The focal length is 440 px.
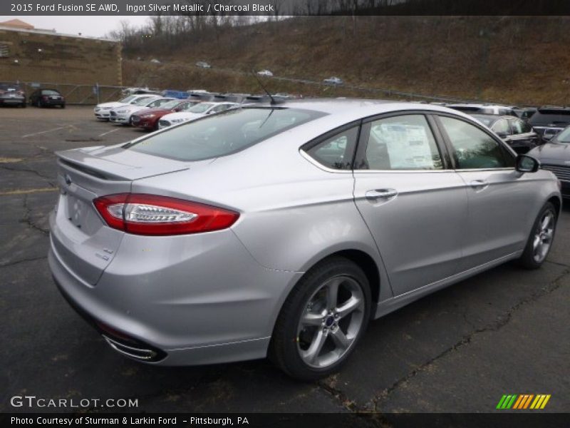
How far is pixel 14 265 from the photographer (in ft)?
13.0

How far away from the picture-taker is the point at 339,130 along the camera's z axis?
8.71ft

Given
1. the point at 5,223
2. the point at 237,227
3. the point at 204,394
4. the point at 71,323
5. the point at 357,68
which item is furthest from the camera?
the point at 357,68

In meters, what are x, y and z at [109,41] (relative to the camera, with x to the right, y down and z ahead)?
(-16.73, -16.39, 41.88)

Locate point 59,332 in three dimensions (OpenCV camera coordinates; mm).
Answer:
(-1513, 791, 2949)

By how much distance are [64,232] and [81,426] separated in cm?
103

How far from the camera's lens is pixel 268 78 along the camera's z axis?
2370 inches

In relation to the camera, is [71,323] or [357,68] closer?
[71,323]

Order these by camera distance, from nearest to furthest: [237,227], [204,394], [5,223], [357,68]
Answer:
[237,227] → [204,394] → [5,223] → [357,68]

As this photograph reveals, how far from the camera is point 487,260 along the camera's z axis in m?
3.61

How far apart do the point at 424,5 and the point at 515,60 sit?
24647 mm

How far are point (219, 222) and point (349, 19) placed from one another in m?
74.3

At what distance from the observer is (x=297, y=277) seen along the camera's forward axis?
2.23 metres

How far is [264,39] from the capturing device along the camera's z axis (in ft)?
261

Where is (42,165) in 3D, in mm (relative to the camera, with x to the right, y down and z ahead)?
(-5014, -994, 9086)

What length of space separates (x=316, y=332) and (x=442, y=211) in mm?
1247

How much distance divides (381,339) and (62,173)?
2334 millimetres

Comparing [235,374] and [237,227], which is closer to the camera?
[237,227]

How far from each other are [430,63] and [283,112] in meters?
50.9

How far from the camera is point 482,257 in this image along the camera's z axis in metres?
3.52

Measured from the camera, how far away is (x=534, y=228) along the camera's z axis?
4.13 metres

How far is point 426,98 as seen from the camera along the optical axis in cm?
3891

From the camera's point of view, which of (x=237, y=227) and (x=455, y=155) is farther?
(x=455, y=155)
